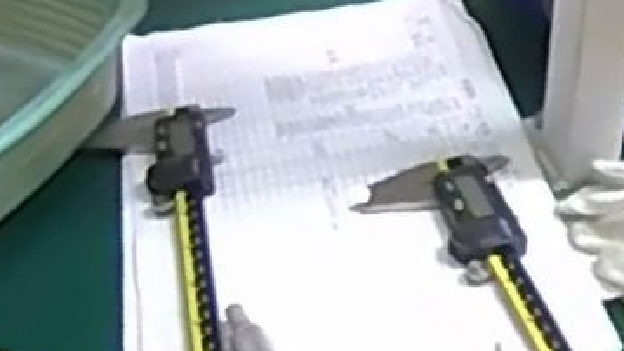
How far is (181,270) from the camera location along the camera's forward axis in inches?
22.49

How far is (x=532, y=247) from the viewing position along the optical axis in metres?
0.580

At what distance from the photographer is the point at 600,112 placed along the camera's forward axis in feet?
1.934

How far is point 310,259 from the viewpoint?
22.65 inches

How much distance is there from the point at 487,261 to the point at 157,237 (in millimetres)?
161

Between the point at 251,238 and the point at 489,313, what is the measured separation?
0.119 metres

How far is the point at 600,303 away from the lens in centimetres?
55.6

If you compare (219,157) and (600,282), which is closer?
(600,282)

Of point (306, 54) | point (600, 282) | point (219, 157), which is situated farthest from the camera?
point (306, 54)

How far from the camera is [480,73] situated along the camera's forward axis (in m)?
0.681

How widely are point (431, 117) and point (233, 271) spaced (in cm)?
15.9

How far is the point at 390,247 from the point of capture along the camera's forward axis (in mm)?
585

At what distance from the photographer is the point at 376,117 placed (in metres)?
0.661

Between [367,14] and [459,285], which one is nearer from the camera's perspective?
[459,285]

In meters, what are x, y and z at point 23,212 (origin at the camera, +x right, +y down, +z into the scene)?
(-0.148, 0.019, 0.605)

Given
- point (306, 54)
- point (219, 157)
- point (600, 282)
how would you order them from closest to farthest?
point (600, 282), point (219, 157), point (306, 54)

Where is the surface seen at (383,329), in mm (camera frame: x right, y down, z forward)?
(32, 69, 544)

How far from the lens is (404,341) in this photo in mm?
540

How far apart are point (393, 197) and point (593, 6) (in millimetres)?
135

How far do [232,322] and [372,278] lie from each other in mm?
73

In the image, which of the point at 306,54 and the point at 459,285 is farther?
the point at 306,54

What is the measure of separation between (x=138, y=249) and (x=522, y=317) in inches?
7.31

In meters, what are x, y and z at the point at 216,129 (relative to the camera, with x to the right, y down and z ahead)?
(-0.052, -0.025, 0.647)
